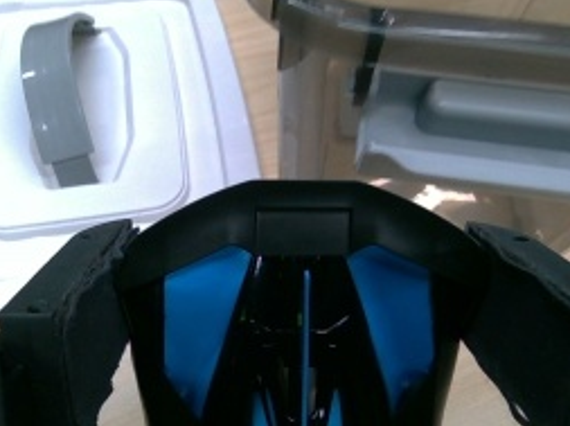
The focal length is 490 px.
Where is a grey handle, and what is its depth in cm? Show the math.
Position in the image: (55, 100)
Endpoints: (56, 21), (59, 186)
Span in the image = √((59 - 56)² + (186 - 21)²) = 165 px
Real span ≈ 8.2 cm
Depth = focal length × real span / span in the image = 490 × 8.2 / 165 = 24.4 cm
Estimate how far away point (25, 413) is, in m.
0.068
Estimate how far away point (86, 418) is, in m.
0.073
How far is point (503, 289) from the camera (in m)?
0.082
